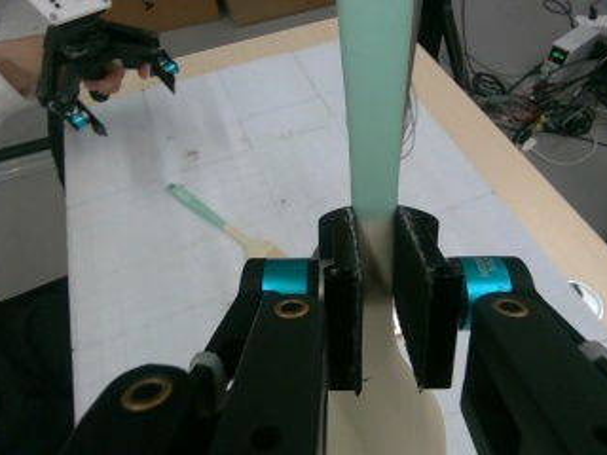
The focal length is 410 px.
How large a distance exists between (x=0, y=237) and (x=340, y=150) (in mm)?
1250

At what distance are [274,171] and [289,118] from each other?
0.103m

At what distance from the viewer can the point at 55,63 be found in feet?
1.534

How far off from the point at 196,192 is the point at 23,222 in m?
1.100

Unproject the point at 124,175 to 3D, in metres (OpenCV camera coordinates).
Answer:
(-0.238, -0.070, 0.566)

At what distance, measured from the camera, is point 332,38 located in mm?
720

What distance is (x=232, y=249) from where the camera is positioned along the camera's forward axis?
0.484m

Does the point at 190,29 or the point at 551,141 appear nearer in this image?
the point at 551,141

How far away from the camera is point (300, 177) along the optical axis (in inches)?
21.09

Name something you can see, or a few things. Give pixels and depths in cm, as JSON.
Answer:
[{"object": "spatula", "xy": [376, 105], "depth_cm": 8.0}]

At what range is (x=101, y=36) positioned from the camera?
0.477m

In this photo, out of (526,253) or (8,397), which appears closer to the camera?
(526,253)

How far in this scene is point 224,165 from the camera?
1.834 ft

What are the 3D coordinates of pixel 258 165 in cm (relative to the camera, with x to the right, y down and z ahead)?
(-5.8, -8.2, 55.4)

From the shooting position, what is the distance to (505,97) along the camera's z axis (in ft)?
4.713

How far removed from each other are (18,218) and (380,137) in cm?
157.5

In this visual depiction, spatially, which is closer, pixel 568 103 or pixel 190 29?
pixel 568 103

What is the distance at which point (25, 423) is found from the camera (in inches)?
19.43
